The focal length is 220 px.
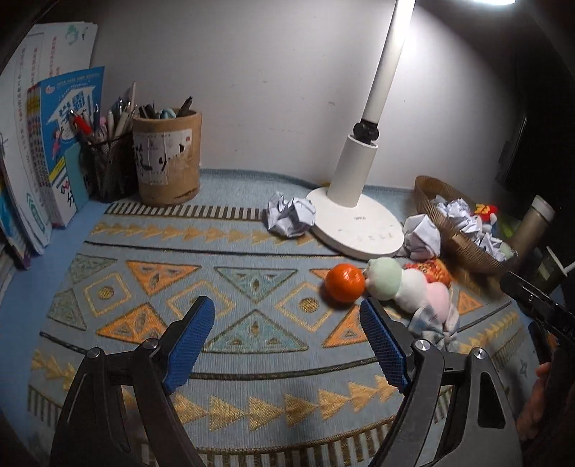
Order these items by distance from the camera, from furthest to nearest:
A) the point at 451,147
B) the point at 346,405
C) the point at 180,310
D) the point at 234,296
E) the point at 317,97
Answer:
1. the point at 451,147
2. the point at 317,97
3. the point at 234,296
4. the point at 180,310
5. the point at 346,405

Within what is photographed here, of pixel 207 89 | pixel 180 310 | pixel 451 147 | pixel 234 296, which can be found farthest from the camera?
pixel 451 147

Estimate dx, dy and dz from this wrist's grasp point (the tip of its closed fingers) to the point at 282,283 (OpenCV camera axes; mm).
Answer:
(-2, 9, 86)

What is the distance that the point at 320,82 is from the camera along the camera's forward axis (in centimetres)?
26.8

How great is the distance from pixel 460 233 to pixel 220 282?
0.310m

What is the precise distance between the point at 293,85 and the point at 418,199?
271 millimetres

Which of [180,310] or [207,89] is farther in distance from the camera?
[207,89]

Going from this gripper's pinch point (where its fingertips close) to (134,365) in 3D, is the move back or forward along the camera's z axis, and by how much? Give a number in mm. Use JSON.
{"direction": "back", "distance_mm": 77}

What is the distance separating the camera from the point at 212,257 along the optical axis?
0.731 ft

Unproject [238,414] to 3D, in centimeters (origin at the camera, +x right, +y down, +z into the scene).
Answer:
(-3.3, 12.2, 11.7)

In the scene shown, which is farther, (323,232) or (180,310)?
(323,232)

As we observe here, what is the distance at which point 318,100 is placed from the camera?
287mm

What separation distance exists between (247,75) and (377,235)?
0.293 m

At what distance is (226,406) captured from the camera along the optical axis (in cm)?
11.9

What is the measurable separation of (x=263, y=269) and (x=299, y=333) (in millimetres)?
77

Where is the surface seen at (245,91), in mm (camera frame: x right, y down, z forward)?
(-58, -216, 267)

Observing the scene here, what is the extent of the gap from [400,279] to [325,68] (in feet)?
1.005

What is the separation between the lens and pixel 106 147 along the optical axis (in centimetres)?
21.6

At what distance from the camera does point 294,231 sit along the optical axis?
262 millimetres

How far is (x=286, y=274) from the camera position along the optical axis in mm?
226

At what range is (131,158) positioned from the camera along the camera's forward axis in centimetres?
25.6

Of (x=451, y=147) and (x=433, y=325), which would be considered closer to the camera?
(x=433, y=325)

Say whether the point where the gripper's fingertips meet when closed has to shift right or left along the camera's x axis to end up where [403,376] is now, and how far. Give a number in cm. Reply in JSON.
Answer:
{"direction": "right", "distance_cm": 4.2}

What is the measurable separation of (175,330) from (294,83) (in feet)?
1.092

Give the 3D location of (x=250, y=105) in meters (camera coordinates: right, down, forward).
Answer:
(-0.052, -0.199, 0.283)

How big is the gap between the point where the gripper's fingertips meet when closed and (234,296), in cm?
8.0

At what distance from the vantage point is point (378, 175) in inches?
15.24
